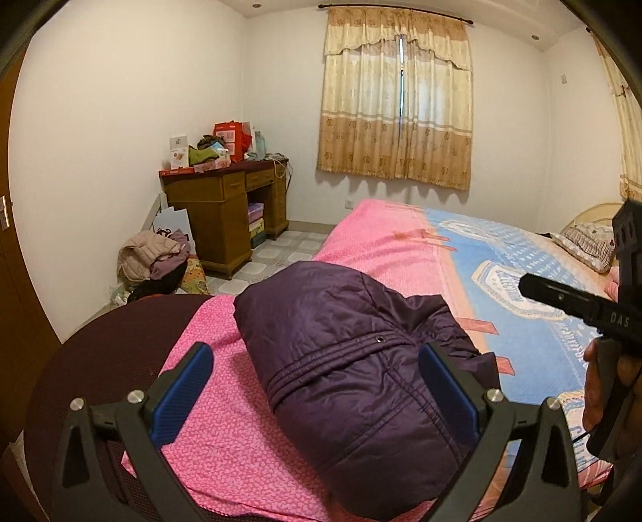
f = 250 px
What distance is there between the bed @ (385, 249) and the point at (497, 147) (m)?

1.98m

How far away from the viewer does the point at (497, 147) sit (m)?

1.53m

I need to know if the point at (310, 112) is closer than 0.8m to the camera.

no

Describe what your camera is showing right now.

My open gripper is in front of a dark purple padded garment lying on pink fabric in a bedroom, with a colourful bed, a wooden desk and a curtained window behind it.

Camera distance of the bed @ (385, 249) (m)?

0.69m

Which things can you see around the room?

I can see a bed, a folded purple jacket, a wooden desk, curtains, a pillow and a pile of clothes.

